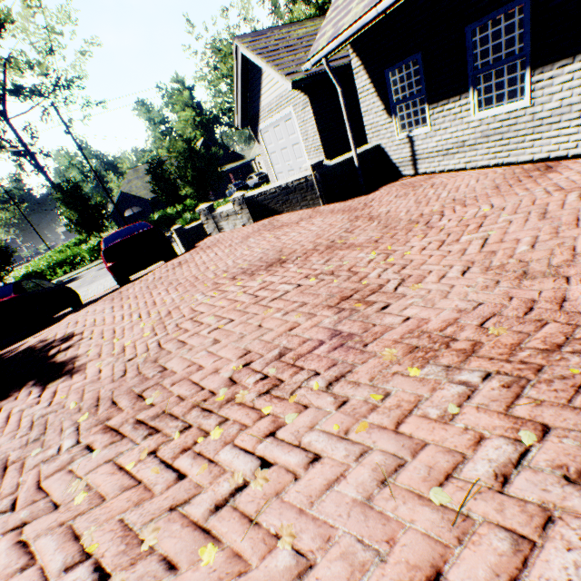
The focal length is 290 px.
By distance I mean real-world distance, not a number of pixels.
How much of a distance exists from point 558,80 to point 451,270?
4391 mm

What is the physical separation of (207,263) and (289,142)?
8.17 meters

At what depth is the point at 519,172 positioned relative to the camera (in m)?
5.43

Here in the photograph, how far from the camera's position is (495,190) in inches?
199

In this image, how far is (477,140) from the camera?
6199 mm

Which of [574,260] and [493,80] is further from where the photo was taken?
[493,80]

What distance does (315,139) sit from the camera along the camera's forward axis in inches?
416

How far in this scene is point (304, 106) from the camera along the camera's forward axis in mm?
10172

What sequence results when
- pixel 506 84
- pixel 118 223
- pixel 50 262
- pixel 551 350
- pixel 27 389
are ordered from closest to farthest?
pixel 551 350
pixel 27 389
pixel 506 84
pixel 50 262
pixel 118 223

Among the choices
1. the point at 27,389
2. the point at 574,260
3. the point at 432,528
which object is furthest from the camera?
the point at 27,389

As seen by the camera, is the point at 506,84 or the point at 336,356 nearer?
the point at 336,356

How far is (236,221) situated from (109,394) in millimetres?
6411

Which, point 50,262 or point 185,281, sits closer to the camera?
point 185,281

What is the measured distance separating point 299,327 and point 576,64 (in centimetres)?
601

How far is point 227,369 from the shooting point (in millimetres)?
2902

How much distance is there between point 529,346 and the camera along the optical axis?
83.0 inches

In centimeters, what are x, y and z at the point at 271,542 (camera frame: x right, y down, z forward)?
(-10, 132, 152)

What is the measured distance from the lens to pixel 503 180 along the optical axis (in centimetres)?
537

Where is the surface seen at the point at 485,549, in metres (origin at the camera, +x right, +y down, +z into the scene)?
(0.85, 1.13, 1.27)

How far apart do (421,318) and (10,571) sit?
11.3ft

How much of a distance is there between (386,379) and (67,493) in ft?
8.38

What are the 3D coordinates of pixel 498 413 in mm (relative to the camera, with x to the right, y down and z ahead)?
(1260, 744, 1757)

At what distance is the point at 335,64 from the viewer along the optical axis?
9.88 metres
